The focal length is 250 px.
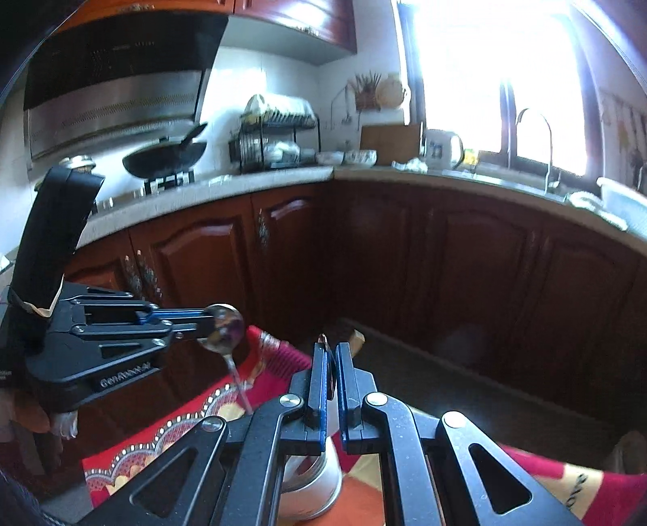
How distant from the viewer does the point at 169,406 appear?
0.68 meters

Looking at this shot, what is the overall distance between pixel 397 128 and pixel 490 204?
86.9cm

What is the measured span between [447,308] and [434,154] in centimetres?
72.8

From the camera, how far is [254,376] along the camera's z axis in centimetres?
39.0

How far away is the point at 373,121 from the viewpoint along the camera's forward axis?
49.76 inches

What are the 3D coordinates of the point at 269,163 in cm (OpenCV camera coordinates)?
(-27.3, -60.4, 108.8)

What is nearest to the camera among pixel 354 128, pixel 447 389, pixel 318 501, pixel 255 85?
pixel 318 501

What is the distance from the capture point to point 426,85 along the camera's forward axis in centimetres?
102.3

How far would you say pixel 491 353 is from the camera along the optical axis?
78.5 cm

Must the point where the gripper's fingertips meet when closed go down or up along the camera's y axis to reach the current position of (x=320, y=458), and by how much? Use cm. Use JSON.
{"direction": "down", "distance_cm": 9.6}

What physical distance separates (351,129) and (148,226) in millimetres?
1370

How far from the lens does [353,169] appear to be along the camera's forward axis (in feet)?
2.96

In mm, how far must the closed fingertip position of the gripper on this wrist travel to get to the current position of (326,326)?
1142

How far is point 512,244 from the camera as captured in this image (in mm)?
614

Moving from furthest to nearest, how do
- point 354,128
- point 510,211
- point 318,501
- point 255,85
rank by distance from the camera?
point 354,128 → point 255,85 → point 510,211 → point 318,501

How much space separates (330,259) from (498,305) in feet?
2.48

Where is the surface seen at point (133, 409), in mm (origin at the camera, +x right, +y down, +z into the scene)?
(-633, 402, 566)

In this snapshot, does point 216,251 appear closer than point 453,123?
Yes

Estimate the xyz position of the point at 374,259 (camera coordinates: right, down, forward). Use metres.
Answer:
(0.201, -0.113, 1.003)

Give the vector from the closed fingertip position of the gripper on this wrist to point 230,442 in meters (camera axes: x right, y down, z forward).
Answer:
(-0.030, 0.011, -0.067)

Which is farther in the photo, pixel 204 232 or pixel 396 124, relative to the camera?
pixel 396 124

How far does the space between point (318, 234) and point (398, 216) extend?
348 millimetres

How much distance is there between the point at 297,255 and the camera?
97.9 centimetres

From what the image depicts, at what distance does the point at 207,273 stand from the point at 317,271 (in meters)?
0.52

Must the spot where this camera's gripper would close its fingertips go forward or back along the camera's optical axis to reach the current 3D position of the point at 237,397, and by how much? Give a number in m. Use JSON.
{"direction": "forward", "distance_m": 0.223}

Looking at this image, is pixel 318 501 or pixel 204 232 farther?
pixel 204 232

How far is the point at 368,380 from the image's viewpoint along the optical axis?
93mm
